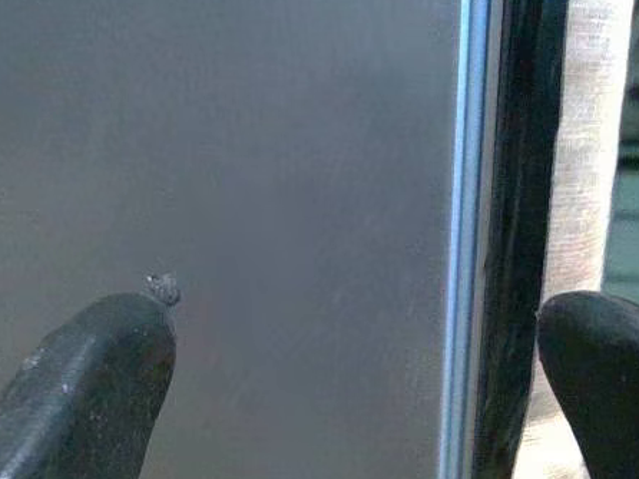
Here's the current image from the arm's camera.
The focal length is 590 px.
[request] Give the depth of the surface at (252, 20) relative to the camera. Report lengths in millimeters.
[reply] The camera is 150 mm from the surface at (252, 20).
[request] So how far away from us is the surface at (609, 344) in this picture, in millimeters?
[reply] Roughly 81 mm.
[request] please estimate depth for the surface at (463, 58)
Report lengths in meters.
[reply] Roughly 0.150 m from the viewpoint.
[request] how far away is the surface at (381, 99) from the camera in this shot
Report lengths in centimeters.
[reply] Close to 15.4 cm.
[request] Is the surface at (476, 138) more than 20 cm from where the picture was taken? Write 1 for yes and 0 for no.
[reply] 0
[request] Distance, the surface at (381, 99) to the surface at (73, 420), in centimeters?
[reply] ~11.6 cm
